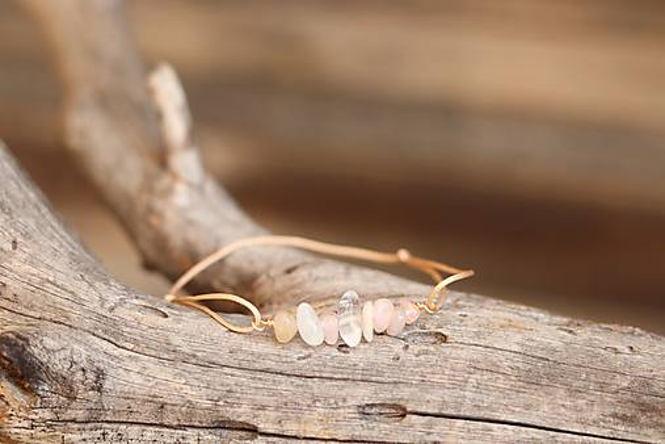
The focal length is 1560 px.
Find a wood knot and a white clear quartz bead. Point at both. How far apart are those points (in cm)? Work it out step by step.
Wood knot: pixel (383, 411), depth ≈ 32.4 cm
White clear quartz bead: pixel (349, 318), depth ≈ 33.0 cm
Gap in the image plane ≈ 2.0 cm
Depth gap = 33.0 − 32.4 = 0.6 cm
Distance = √(gap in the image plane² + depth gap²) = √(2.0² + 0.6²) = 2.1 cm
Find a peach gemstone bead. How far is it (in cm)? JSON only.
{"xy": [367, 321], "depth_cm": 33.0}
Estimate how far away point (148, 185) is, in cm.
42.1
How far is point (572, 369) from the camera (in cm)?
32.9
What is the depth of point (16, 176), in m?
0.341
